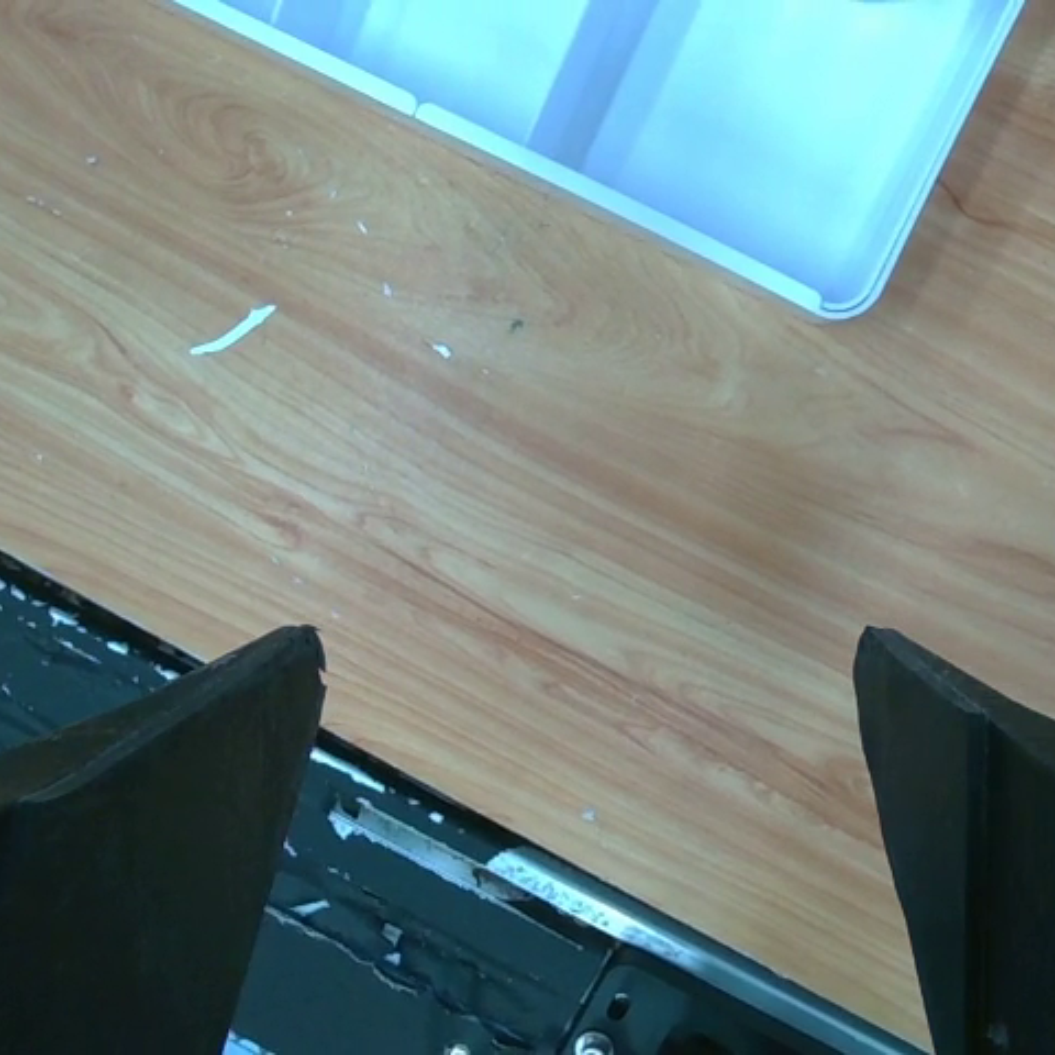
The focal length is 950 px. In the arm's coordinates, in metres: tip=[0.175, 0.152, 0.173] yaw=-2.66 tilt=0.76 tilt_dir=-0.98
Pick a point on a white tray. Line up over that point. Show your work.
White tray: pixel (743, 119)
Going straight down, the gripper lands at: (657, 530)
Error right in the image ≈ 0.027 m
Error up in the image ≈ 0.125 m
Image right, in the arm's axes = (cos(yaw), sin(yaw)) = (cos(-2.66), sin(-2.66)) = (-0.886, -0.463)
Image up, in the arm's axes = (-sin(yaw), cos(yaw)) = (0.463, -0.886)
Move = error right * image right + error up * image up = 0.027 * (-0.886, -0.463) + 0.125 * (0.463, -0.886) = (0.034, -0.123) m
New position = tip + move = (0.175, 0.152) + (0.034, -0.123) = (0.209, 0.029) m
Length of the move = sqrt(0.034^2 + (-0.123)^2) = 0.128 m
Lined up to begin with (within 0.02 m)? 0.128 >= 0.02, so no
